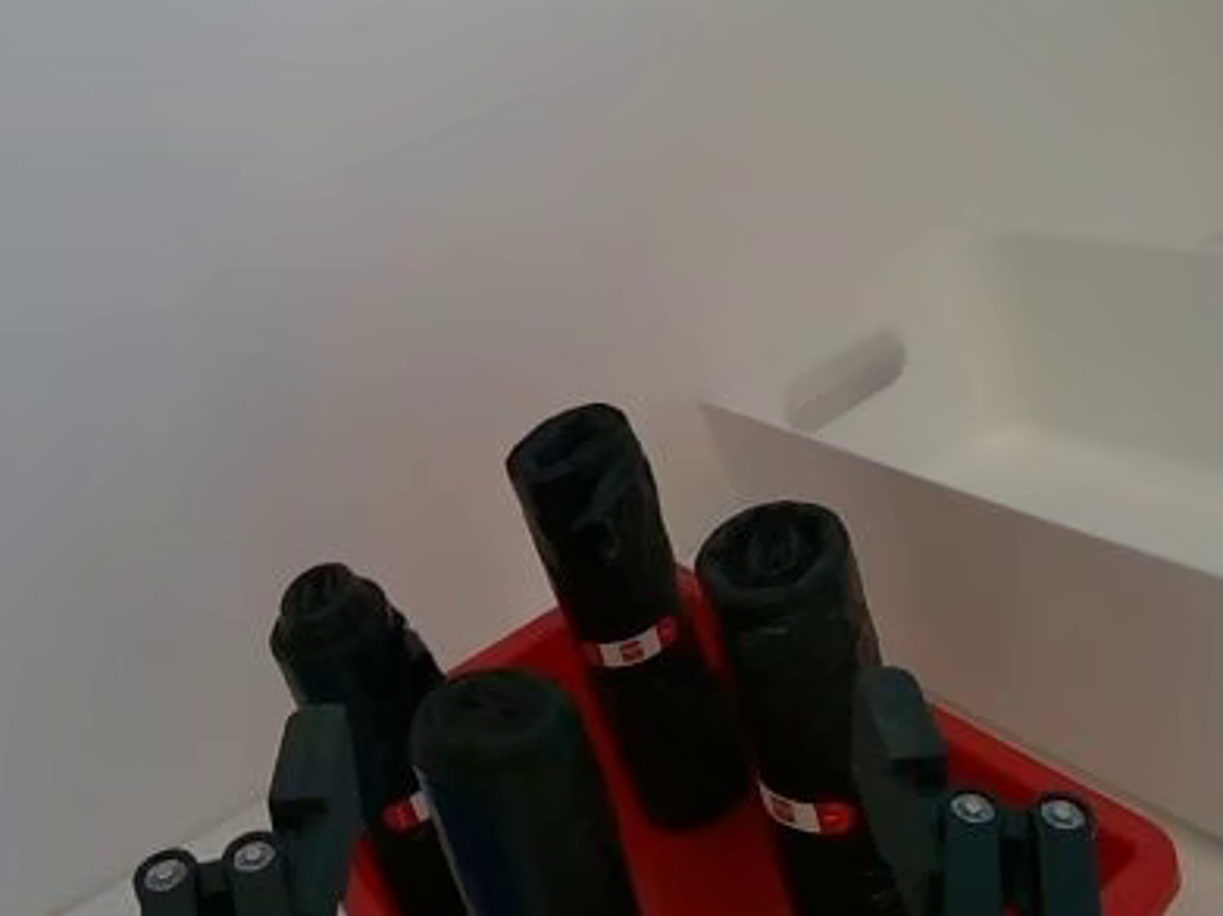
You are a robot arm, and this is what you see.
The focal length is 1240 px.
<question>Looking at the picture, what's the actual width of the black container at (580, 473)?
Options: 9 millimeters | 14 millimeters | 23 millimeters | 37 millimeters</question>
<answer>37 millimeters</answer>
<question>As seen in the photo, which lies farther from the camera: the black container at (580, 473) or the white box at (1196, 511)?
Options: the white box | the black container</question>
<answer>the white box</answer>
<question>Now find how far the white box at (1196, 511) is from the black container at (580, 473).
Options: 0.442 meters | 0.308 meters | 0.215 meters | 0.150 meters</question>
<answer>0.308 meters</answer>
